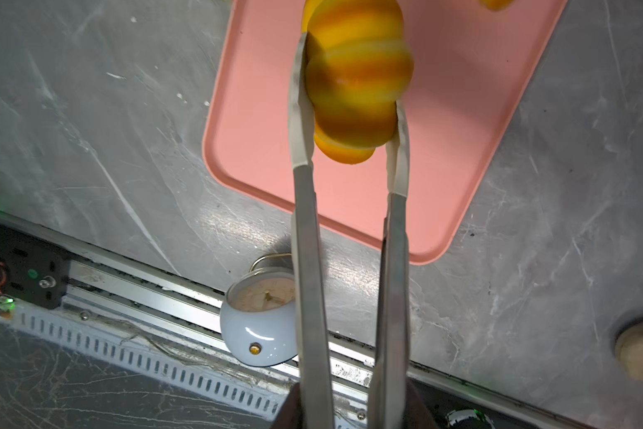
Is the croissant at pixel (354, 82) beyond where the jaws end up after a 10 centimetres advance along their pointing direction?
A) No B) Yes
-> A
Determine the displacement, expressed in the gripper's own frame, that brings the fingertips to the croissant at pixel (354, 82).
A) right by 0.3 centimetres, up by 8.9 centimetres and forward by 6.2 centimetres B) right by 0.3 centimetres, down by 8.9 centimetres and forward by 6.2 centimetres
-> A
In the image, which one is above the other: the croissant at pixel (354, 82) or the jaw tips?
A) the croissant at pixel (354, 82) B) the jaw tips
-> A
